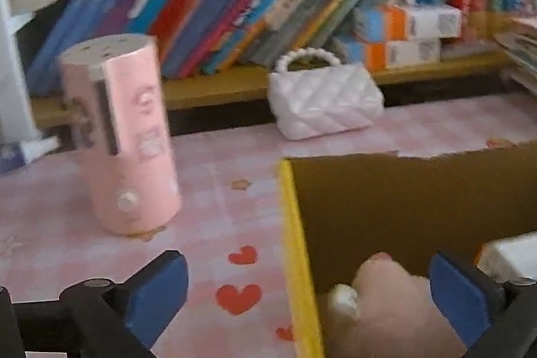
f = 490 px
Query: Making a collage where they overlap and the real depth order is kept, which of the white quilted pouch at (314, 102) or the tall pink cylinder at (113, 90) goes in front?
Result: The tall pink cylinder
Query: If the column index for the white quilted pouch were accidentally copied from the tall pink cylinder at (113, 90), would it be too large or too small, with columns numbered left to right?
Result: Too small
Query: Told to pick the object farther left in the photo, which should the robot choose: the white quilted pouch or the tall pink cylinder at (113, 90)?
Result: The tall pink cylinder
Query: With view-space z negative in front of the camera, would the white quilted pouch or the tall pink cylinder at (113, 90) have a z of smaller magnitude? Answer the tall pink cylinder at (113, 90) or the white quilted pouch.
Result: The tall pink cylinder
